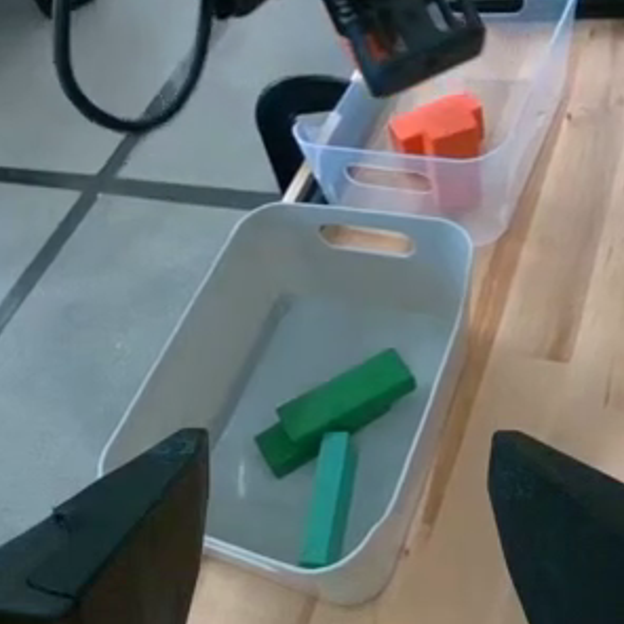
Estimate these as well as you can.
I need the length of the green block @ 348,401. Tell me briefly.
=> The longest visible dimension of the green block @ 348,401 is 3 inches.
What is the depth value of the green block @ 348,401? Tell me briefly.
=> Measured from the camera, the green block @ 348,401 is 15 inches away.
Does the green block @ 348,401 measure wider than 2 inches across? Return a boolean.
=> false
